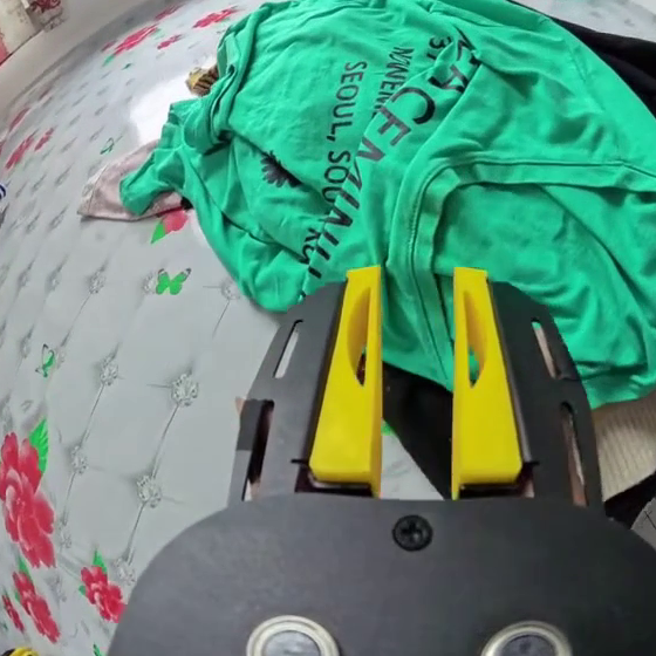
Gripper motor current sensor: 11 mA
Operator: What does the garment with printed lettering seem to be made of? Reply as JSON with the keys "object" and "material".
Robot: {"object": "garment with printed lettering", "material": "fabric"}
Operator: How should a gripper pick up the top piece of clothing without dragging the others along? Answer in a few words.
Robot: Pinch one layer, lift slowly
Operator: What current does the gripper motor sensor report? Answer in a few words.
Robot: 11 mA
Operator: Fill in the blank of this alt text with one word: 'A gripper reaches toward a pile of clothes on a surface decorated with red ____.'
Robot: Flowers
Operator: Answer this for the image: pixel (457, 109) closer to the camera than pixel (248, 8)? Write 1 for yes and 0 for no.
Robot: 1
